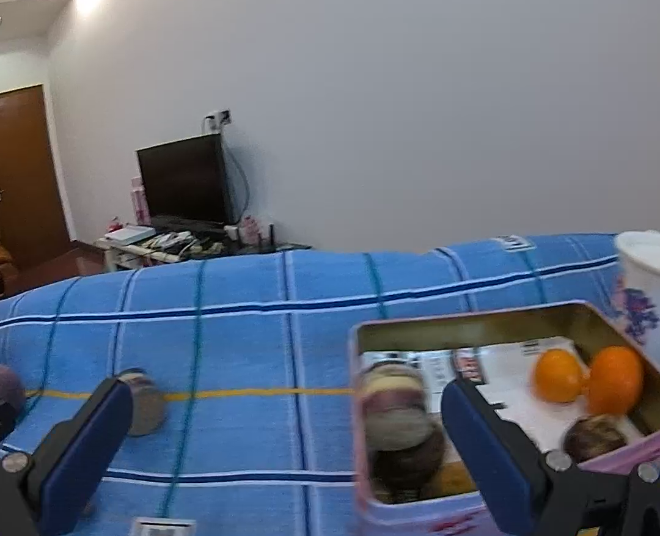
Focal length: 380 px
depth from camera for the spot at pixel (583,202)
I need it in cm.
98 cm

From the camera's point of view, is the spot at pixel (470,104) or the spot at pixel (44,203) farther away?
The spot at pixel (44,203)

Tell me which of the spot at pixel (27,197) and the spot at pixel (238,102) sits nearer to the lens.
The spot at pixel (238,102)

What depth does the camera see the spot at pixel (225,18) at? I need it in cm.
149 cm

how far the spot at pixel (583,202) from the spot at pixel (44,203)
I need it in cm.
472 cm

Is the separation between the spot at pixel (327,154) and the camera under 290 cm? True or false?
True

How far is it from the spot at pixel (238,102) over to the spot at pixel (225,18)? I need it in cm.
46 cm

